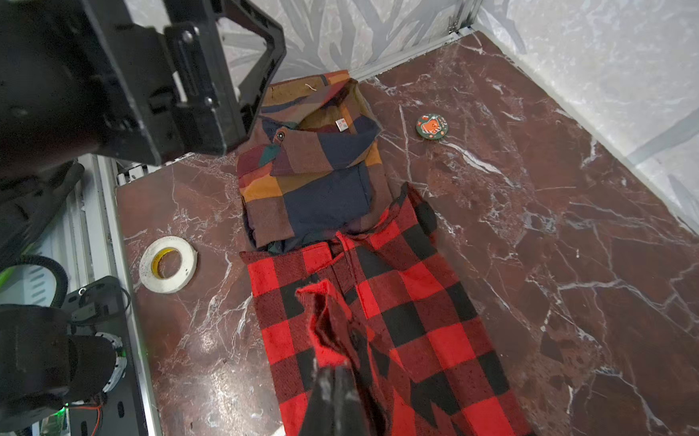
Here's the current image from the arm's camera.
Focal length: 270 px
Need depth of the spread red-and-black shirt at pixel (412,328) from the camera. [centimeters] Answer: About 31.1 cm.
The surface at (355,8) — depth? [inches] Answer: 18.6 in, roughly.
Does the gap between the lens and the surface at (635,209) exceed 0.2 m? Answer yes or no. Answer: yes
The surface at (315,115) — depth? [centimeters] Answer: About 41.1 cm.
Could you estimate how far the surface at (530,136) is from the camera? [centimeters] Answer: That's 45.5 cm.
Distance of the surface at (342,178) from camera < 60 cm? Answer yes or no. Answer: yes
